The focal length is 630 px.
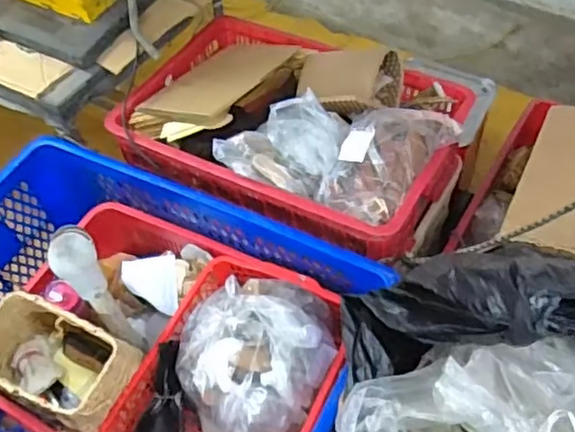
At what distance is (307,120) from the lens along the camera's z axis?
3.538ft

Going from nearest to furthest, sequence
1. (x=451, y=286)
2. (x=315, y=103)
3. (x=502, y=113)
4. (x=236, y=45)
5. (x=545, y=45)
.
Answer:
(x=451, y=286), (x=315, y=103), (x=236, y=45), (x=502, y=113), (x=545, y=45)

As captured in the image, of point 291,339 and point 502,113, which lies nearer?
point 291,339

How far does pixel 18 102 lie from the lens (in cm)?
116.2

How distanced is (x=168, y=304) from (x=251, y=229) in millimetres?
225

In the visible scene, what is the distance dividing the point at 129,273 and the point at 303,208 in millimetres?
379

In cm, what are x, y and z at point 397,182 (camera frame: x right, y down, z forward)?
(18.2, -5.6, 104.7)

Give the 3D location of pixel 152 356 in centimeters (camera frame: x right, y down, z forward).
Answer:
(-22.3, 23.1, 104.7)

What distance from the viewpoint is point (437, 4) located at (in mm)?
2301

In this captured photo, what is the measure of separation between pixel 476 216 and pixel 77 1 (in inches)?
34.07

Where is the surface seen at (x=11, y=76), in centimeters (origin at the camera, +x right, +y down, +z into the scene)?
(-52.0, -26.3, 118.5)

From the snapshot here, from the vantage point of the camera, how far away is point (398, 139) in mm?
1064

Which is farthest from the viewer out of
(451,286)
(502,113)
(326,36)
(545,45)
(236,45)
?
(545,45)

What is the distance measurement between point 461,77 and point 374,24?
35.77 inches

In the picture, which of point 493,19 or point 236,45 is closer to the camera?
point 236,45

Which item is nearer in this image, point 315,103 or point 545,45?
point 315,103

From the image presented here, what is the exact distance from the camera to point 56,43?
46.81 inches

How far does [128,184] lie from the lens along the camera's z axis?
3.893 feet

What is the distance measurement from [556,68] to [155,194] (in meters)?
1.660

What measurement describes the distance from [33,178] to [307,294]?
58.1cm

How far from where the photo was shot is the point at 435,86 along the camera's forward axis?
3.925ft

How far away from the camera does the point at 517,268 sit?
0.624m

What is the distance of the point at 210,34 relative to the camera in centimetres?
136.8
